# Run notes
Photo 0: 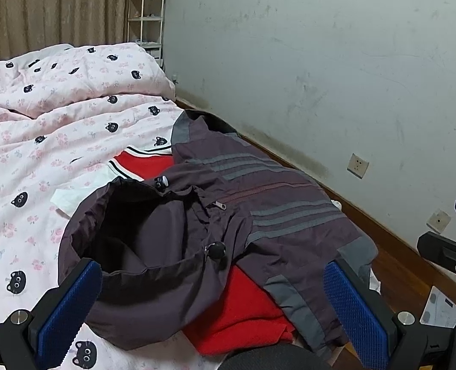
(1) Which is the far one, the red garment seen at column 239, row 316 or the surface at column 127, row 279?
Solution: the red garment seen at column 239, row 316
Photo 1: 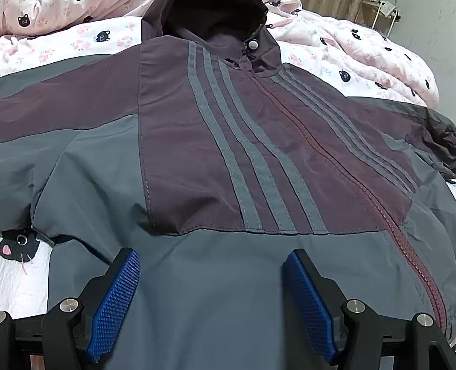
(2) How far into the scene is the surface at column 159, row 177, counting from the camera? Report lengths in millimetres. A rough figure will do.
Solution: 121 mm
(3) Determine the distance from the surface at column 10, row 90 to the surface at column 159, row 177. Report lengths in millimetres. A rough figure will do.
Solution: 166 mm
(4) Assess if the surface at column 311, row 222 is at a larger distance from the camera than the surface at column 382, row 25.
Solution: no
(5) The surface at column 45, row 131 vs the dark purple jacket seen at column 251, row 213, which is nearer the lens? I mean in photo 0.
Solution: the dark purple jacket seen at column 251, row 213
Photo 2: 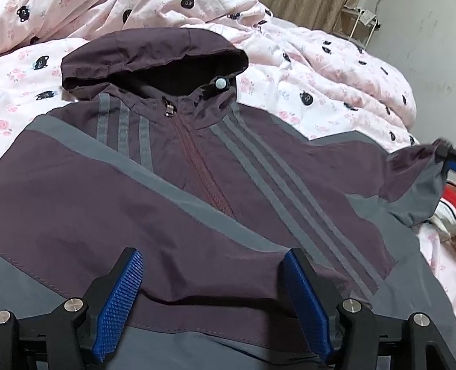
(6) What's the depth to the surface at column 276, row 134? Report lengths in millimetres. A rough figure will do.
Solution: 288 mm
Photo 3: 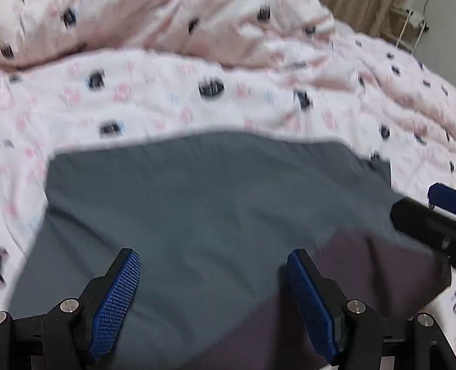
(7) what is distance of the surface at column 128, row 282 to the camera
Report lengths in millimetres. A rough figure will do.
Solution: 98 mm
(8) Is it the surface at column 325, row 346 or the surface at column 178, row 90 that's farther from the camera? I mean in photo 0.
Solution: the surface at column 178, row 90
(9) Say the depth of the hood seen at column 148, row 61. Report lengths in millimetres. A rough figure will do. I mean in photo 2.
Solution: 274 mm
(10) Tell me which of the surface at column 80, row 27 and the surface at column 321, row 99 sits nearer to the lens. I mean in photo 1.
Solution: the surface at column 321, row 99
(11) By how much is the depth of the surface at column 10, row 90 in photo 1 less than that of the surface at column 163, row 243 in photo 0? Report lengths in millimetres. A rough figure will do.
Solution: 141 mm
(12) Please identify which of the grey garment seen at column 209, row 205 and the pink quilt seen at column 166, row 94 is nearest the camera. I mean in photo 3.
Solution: the grey garment
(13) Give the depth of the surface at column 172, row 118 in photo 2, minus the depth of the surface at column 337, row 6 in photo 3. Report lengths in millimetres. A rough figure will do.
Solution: -1288 mm
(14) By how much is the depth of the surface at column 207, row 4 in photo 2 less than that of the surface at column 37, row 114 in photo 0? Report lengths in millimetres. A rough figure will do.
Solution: 102 mm
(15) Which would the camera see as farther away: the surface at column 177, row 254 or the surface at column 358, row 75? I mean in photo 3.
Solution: the surface at column 358, row 75
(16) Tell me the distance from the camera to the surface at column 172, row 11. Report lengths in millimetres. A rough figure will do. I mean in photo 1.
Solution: 307 mm
